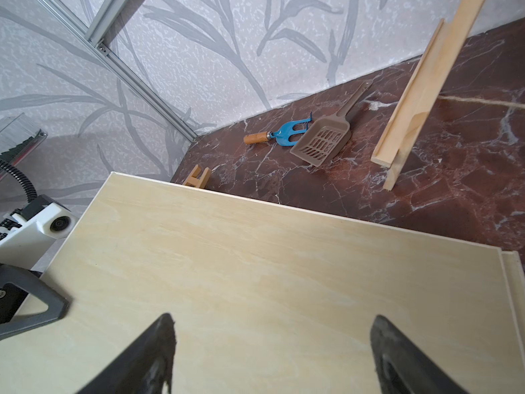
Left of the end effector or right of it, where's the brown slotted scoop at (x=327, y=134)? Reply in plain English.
Looks like right.
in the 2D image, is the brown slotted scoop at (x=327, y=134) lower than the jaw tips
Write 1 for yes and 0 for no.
0.
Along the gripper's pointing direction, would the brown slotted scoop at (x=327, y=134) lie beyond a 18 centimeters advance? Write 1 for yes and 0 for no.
1
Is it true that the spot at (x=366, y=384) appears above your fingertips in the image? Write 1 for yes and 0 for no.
0.
